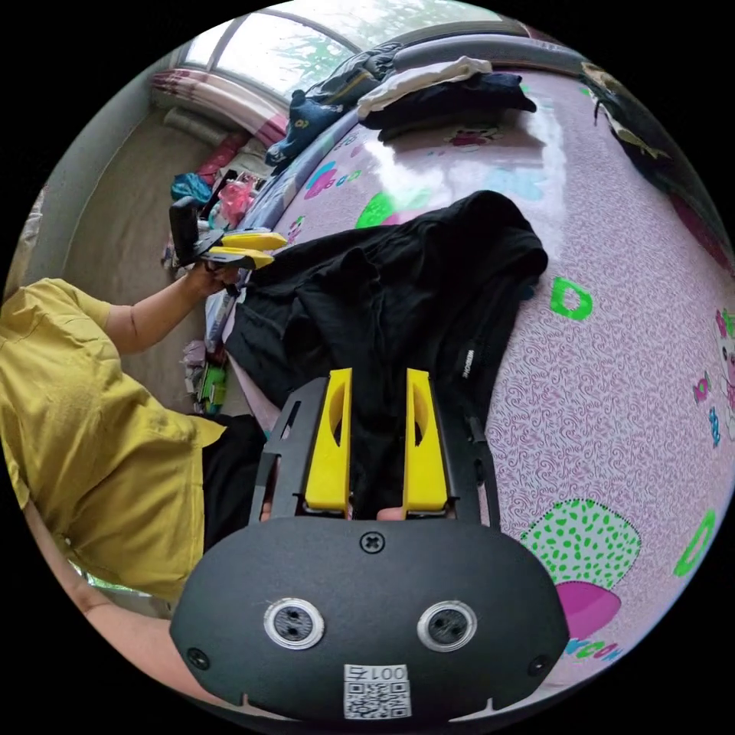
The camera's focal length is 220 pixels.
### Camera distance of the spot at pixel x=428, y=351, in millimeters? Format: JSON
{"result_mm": 208}

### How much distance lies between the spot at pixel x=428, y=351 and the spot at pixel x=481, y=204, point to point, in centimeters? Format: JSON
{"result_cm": 16.0}

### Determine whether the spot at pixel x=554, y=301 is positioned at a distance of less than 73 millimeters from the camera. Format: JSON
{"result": false}

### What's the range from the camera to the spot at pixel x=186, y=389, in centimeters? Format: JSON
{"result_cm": 229.9}

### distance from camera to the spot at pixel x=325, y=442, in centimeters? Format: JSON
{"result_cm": 7.7}

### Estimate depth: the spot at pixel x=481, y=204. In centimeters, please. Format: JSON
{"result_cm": 15.4}

